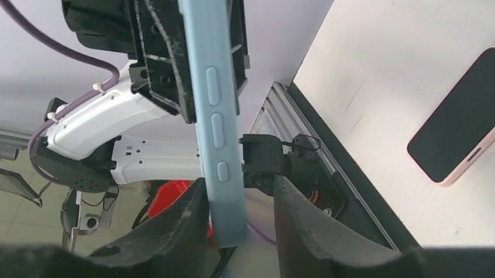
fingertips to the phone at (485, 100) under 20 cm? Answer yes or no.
No
